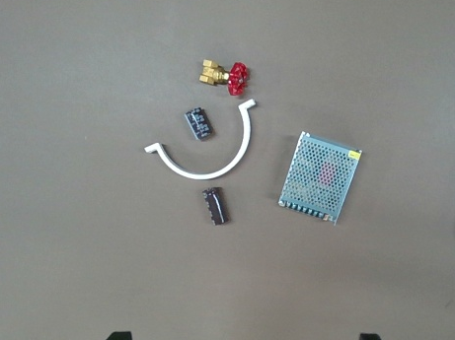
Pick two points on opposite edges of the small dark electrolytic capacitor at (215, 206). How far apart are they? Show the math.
True span ≈ 6.2 cm
Edges: (211, 189), (220, 224)
Apparent span = √((220 - 211)² + (224 - 189)²) = 36 px
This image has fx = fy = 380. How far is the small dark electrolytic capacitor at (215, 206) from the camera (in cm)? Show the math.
Distance from the camera = focal length · true span / apparent span = 380 · 6.2 / 36 = 65.4 cm
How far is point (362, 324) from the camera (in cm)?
69.9
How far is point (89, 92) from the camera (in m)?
0.645
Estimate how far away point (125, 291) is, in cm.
71.0
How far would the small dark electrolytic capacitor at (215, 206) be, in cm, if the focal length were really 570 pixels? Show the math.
Distance from the camera = focal length · true span / apparent span = 570 · 6.2 / 36 = 98.2 cm
